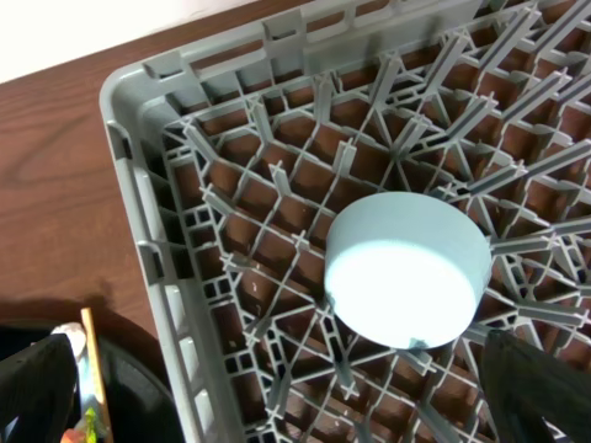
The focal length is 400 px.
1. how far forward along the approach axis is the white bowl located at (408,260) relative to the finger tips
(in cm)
14.2 centimeters
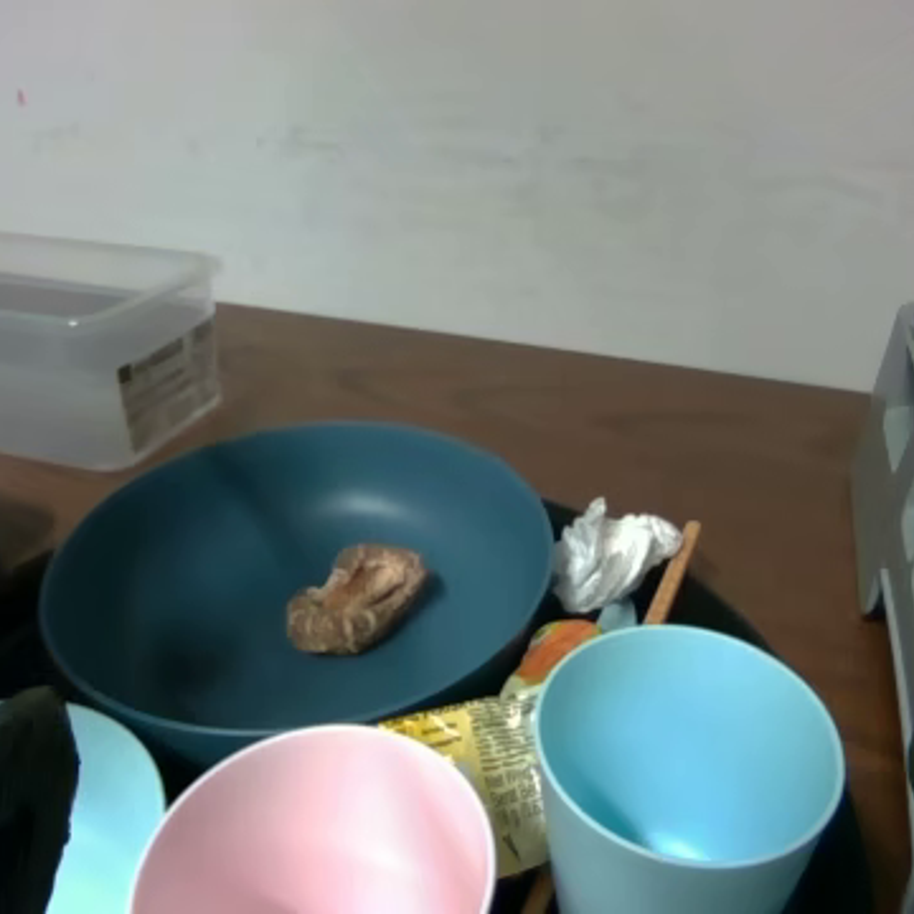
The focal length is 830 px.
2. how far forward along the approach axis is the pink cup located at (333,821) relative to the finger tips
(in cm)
8.2 centimeters
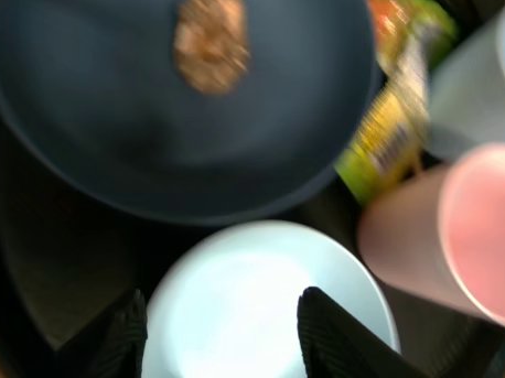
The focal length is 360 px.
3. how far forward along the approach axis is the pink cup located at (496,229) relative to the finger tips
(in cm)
7.4 centimeters
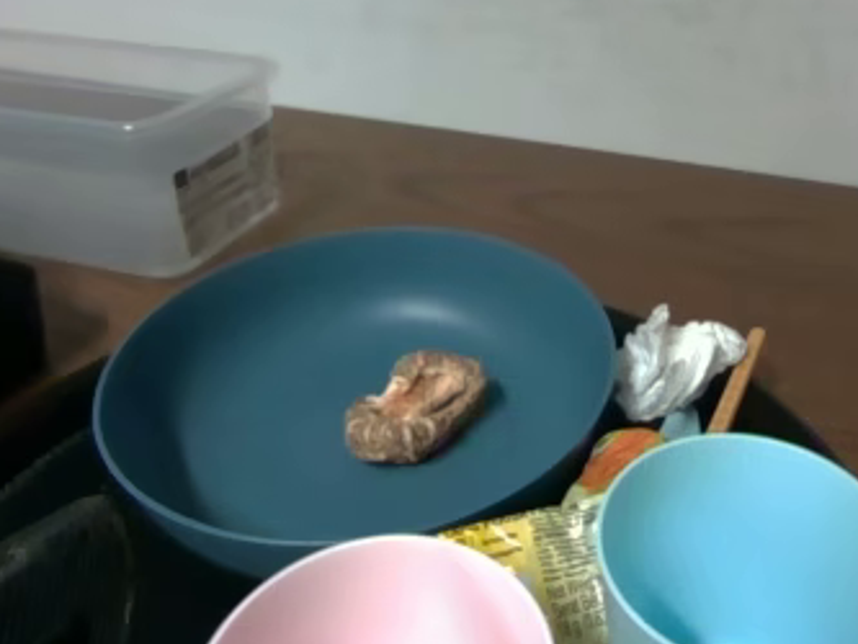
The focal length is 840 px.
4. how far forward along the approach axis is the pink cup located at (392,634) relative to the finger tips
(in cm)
8.1 centimeters
